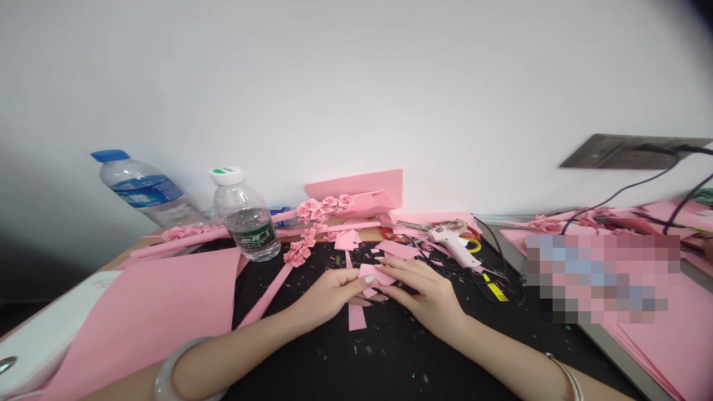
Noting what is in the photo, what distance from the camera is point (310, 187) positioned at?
36.4cm

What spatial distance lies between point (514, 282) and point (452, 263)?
95 millimetres

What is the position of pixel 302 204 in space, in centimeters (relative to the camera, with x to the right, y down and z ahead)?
(-10.6, 0.9, 34.3)

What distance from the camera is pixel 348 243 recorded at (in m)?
0.366

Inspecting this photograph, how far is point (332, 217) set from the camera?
44.6cm

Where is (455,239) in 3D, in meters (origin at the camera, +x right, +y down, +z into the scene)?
(0.200, 0.104, 0.354)

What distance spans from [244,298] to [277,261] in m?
0.081

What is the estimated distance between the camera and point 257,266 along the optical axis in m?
0.316

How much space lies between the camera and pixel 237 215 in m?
0.270

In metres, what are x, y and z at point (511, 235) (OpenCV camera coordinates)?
(0.356, 0.106, 0.404)

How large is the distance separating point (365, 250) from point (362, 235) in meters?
0.052

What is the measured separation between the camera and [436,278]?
0.219m

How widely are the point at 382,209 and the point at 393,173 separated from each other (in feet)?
0.344

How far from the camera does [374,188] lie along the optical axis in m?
0.389

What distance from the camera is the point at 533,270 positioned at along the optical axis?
343 millimetres

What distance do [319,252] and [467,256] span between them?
278mm

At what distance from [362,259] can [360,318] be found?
11.5 cm

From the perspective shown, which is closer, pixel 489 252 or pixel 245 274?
pixel 245 274

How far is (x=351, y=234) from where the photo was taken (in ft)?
1.254
